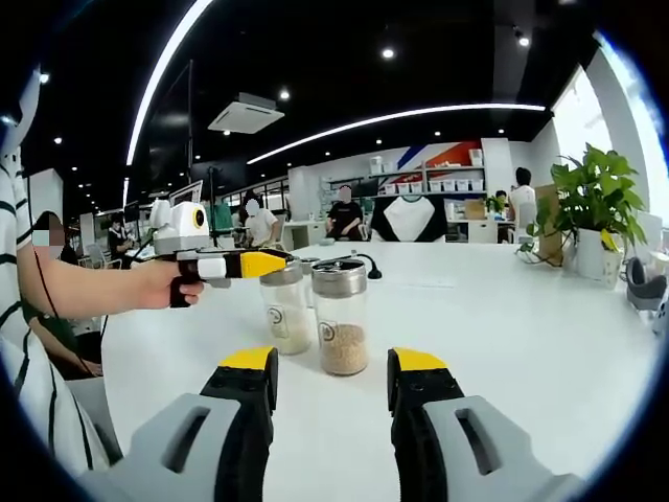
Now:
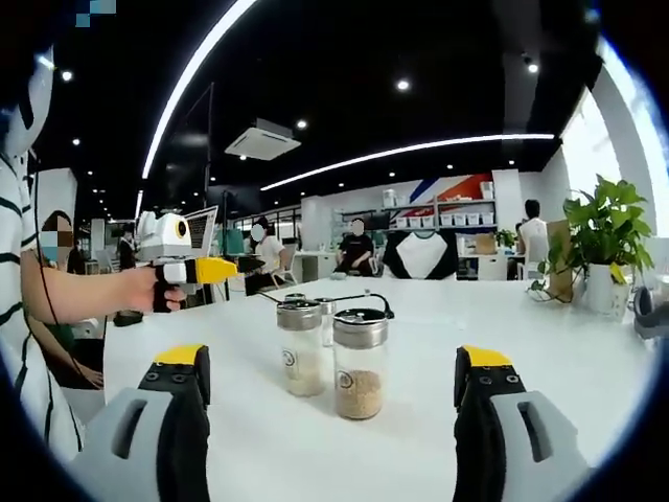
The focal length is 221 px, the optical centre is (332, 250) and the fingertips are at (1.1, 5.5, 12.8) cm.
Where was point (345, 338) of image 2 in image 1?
[323, 286]
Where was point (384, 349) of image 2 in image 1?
[363, 299]
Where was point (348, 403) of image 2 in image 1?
[332, 357]
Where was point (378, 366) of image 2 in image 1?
[360, 318]
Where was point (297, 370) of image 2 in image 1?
[285, 328]
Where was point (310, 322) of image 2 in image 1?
[292, 276]
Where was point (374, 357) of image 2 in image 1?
[354, 306]
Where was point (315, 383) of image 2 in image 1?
[300, 341]
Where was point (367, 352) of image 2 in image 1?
[346, 302]
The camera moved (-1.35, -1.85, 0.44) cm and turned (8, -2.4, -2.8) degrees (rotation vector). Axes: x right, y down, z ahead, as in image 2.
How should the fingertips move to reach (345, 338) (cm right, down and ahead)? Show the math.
Same point in image 1: (323, 286)
Lens distortion: too large to triangulate
Depth by eye ≈ 18.6 cm
Right of the camera ≈ 1.2 cm
Down from the camera ≈ 7.9 cm
From the fingertips = (right, down, depth) − fingertips = (1.2, 7.9, 18.6) − (1.1, 5.5, 12.8) = (0.1, 2.4, 5.8) cm
Between the fingers? no
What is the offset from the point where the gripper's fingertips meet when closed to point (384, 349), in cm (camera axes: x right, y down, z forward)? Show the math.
Same point in image 1: (363, 299)
Lens distortion: too large to triangulate
Depth by eye ≈ 19.4 cm
Right of the camera ≈ 5.0 cm
Down from the camera ≈ 9.6 cm
From the fingertips = (right, down, depth) − fingertips = (5.0, 9.6, 19.4) − (1.1, 5.5, 12.8) = (3.9, 4.1, 6.6) cm
Between the fingers? no
